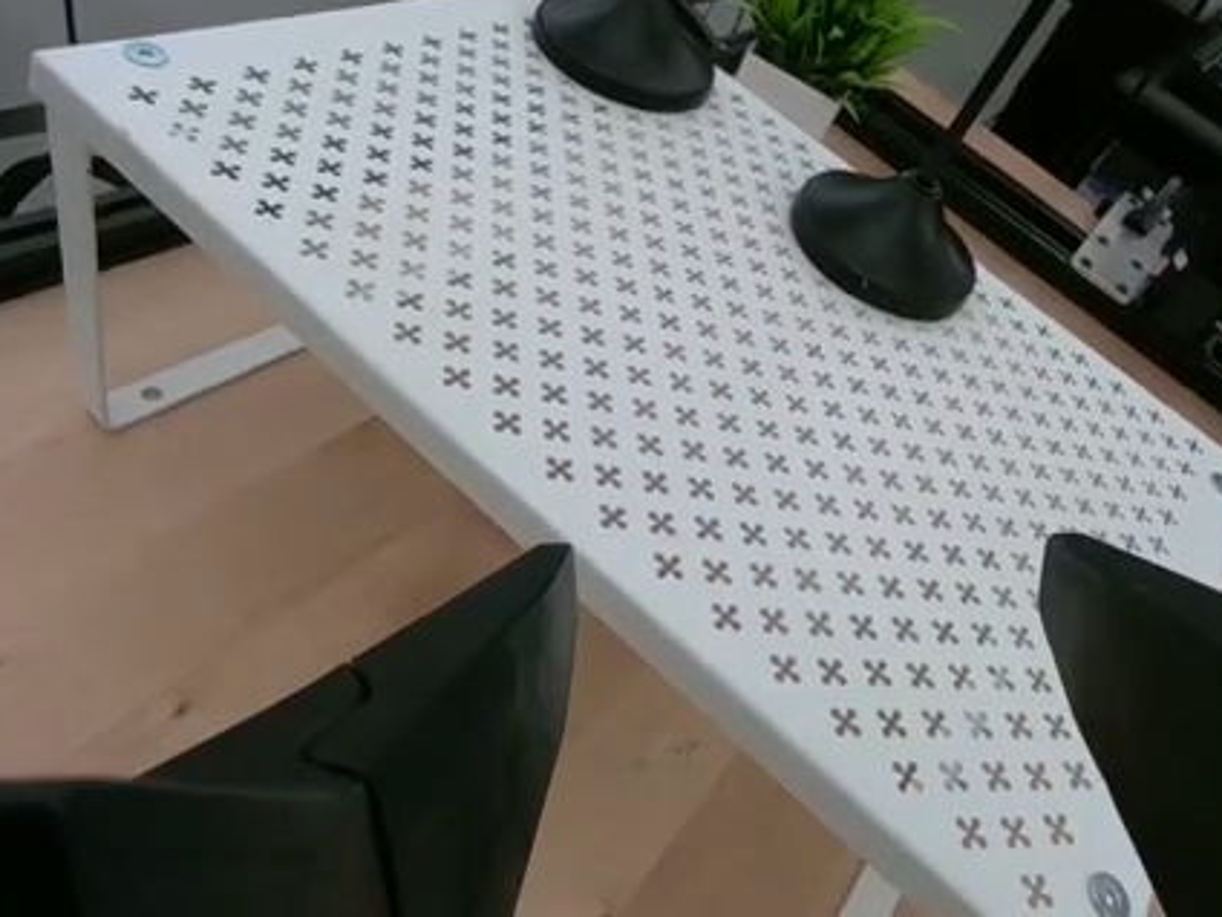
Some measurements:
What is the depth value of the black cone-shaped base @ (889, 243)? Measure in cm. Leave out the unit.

30.0

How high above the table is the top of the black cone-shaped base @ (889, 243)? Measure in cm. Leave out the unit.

16.0

